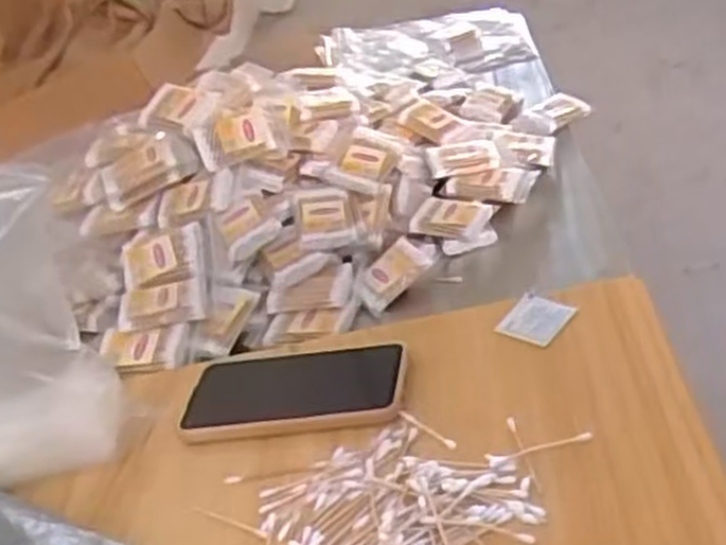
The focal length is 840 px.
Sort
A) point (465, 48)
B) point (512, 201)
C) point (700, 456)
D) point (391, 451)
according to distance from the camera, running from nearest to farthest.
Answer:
point (700, 456) → point (391, 451) → point (512, 201) → point (465, 48)

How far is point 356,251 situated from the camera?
88.9cm

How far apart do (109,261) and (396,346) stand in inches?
14.39

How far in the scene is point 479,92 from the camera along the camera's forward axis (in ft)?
3.837

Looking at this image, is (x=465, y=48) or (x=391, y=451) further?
(x=465, y=48)

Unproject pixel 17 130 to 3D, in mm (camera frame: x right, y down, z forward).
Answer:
(-448, -190, 1255)

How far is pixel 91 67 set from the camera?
3.969 feet

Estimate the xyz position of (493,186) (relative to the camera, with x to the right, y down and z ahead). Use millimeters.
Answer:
(145, -96, 926)

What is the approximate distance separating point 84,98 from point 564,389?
871 mm

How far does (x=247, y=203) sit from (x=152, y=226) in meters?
0.105

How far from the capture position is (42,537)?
0.536m

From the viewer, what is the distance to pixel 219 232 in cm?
87.1

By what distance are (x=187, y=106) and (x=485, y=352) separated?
475 millimetres

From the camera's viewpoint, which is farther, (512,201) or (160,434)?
(512,201)

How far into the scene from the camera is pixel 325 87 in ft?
3.426

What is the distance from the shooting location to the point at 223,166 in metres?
0.921

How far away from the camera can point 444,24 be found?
1427 millimetres

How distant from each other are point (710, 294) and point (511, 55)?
22.16 inches

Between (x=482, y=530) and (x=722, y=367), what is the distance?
0.967m

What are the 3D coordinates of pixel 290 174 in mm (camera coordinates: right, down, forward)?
(-72, -105, 937)

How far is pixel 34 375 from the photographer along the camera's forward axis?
2.018 ft

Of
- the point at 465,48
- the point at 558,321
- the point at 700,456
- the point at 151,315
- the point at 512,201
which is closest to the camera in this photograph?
the point at 700,456

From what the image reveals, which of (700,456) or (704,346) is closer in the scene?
(700,456)
